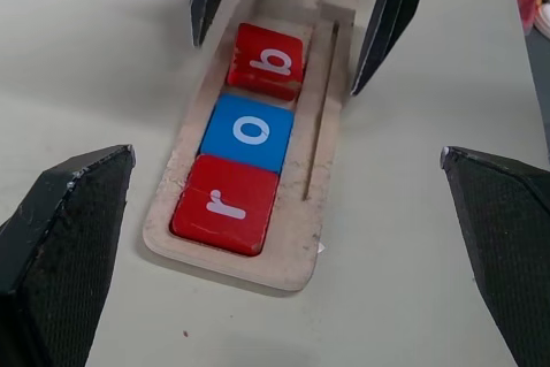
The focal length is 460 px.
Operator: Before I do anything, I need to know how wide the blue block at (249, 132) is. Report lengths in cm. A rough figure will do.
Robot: Just about 3cm.
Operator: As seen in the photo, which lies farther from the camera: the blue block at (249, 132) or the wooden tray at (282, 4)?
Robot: The more distant is the wooden tray.
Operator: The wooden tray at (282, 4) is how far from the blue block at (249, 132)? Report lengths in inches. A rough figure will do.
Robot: About 3in, straight-line.
